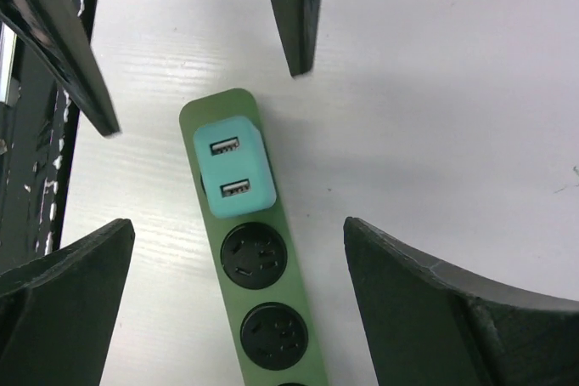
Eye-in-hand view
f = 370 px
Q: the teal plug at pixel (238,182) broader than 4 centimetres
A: no
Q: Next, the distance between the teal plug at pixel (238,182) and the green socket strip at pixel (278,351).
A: 10.4 centimetres
